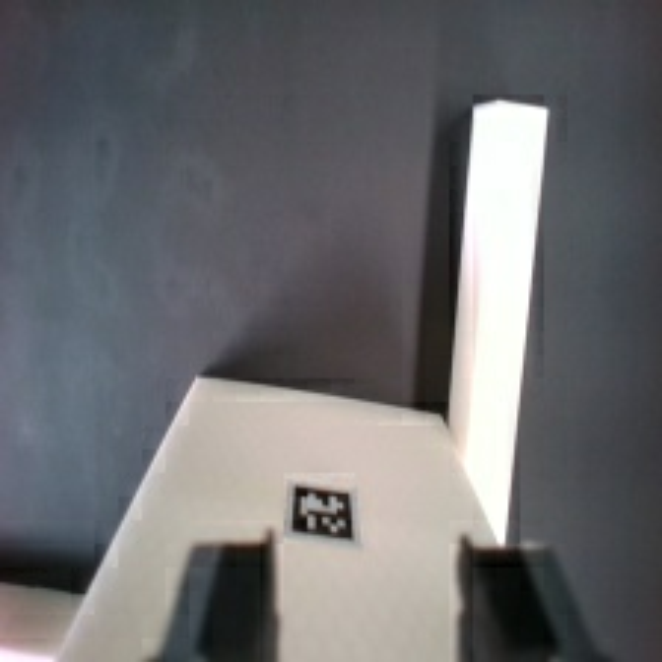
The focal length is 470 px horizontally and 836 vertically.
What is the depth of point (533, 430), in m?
0.235
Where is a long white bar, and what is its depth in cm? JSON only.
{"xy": [503, 267], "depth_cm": 19.4}
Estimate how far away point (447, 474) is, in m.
0.187
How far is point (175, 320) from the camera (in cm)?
22.1
